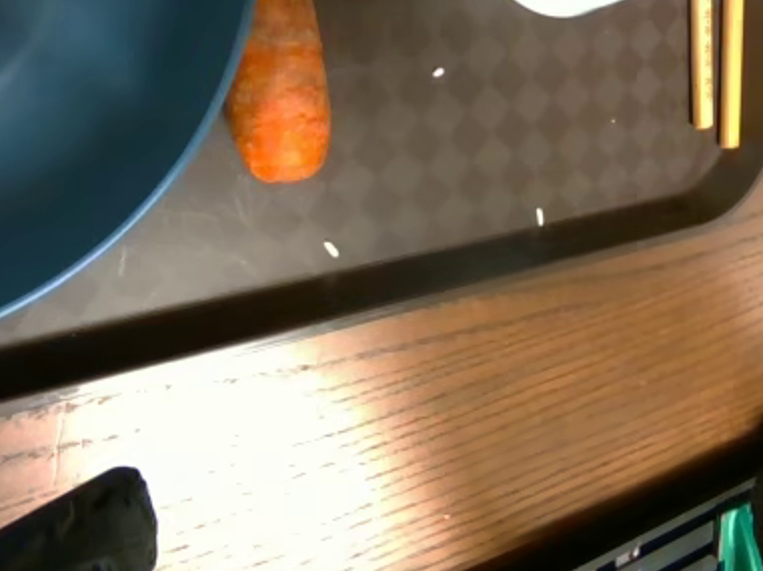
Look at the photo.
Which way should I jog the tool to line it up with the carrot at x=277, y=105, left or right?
Left, I think.
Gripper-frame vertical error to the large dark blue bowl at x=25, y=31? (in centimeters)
You'd move 5.4 cm up.
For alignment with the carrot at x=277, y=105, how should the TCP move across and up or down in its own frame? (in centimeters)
Shift 4.5 cm left and 3.6 cm up.
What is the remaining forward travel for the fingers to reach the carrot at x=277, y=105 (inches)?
4.1 in in the pointing direction.
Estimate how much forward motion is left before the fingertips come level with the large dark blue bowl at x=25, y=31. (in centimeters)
Still 10.6 cm.
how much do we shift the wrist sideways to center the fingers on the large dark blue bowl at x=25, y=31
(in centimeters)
That's 10.9 cm left.
